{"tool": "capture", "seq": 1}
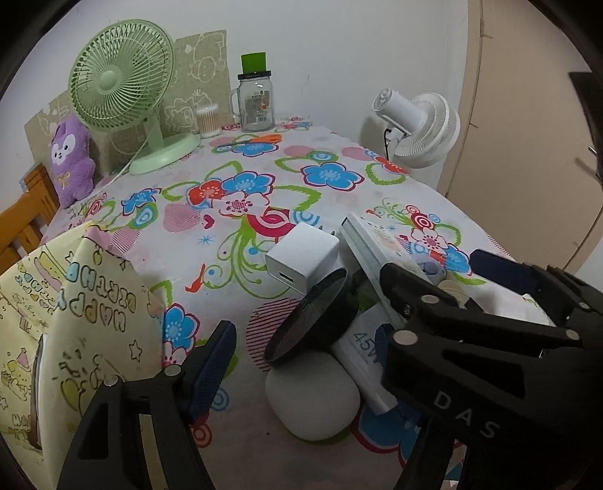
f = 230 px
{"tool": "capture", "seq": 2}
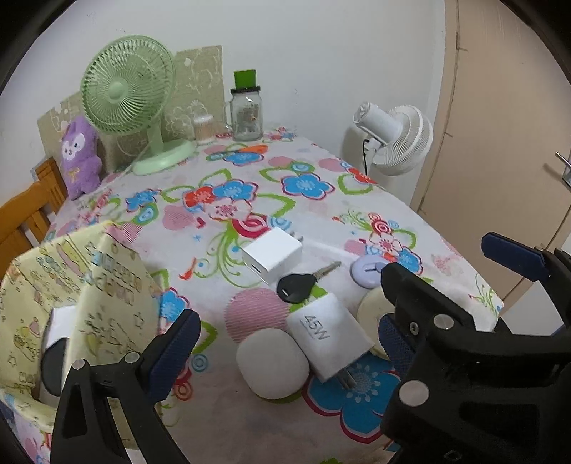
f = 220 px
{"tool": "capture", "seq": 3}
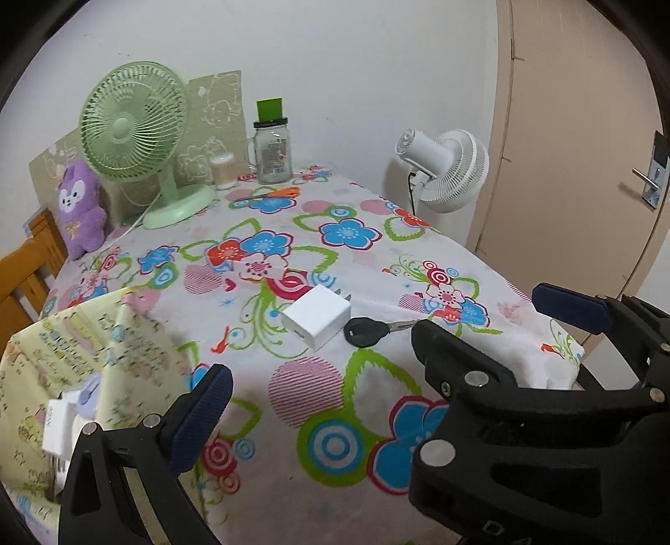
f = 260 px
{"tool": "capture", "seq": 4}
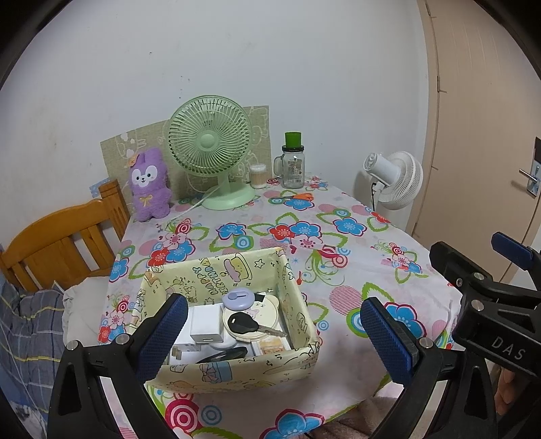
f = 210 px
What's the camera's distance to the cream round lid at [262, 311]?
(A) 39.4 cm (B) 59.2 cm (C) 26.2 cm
(C)
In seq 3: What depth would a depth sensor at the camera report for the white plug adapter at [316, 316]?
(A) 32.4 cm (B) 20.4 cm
(B)
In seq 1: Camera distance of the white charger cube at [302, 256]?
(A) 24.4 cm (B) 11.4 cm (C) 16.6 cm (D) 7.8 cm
(C)
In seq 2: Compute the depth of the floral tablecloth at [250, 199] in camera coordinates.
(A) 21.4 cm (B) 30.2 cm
(B)
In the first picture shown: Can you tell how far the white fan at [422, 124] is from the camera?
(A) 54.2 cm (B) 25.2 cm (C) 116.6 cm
(A)
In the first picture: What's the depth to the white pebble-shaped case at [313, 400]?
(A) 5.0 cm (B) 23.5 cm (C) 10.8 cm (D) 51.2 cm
(C)
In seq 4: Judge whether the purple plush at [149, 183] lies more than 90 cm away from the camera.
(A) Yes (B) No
(B)
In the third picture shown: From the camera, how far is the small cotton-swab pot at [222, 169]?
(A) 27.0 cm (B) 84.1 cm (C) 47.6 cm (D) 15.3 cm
(C)
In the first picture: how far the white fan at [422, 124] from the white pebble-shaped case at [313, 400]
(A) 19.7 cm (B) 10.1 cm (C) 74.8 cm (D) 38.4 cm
(C)
